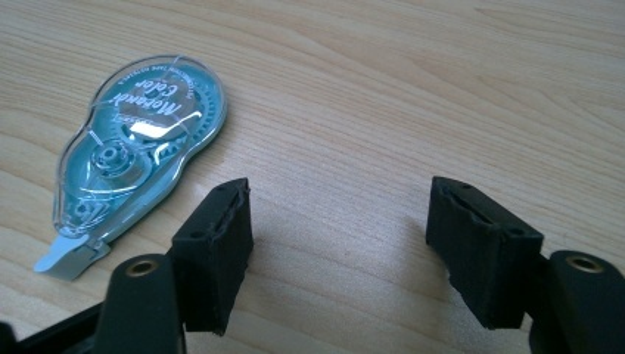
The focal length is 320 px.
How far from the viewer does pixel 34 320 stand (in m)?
0.097

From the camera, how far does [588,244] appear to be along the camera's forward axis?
0.112m

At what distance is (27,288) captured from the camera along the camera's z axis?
102 millimetres

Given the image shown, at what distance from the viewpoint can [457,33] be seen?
6.67 inches

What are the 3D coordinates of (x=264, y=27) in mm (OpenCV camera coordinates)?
(-25, -80, 171)

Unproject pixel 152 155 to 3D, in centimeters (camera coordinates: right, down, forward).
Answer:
(-5.9, -0.8, 11.8)

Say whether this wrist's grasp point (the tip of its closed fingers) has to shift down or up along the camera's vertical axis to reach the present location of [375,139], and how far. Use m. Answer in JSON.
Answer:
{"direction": "up", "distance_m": 0.022}

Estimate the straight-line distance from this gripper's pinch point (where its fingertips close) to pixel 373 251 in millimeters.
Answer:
23

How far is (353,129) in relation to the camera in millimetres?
136

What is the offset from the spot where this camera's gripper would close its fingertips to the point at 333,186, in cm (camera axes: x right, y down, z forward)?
(-0.1, -0.3, 1.0)

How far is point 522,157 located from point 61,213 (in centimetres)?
17.0

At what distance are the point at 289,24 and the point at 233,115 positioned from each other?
68mm

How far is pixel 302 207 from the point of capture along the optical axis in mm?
118

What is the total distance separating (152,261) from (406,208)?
0.086 m

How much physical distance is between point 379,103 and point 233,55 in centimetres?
7.7

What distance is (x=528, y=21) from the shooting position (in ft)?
0.576

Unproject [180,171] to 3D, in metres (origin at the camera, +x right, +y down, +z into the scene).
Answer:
(-0.049, -0.002, 0.119)

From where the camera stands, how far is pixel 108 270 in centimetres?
10.5

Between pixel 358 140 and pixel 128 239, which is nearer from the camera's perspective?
pixel 128 239

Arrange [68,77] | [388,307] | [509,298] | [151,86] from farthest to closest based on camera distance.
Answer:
[68,77] > [151,86] > [388,307] > [509,298]

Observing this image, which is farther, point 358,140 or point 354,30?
point 354,30

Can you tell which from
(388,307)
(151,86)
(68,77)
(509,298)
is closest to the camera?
(509,298)

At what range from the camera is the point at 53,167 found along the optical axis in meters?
0.126

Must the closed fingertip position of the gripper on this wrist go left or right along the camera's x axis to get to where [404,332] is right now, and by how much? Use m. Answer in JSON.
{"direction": "right", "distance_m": 0.019}

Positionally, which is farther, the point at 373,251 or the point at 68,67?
the point at 68,67

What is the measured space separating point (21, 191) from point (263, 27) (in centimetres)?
13.0

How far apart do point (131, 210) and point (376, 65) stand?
4.85 inches
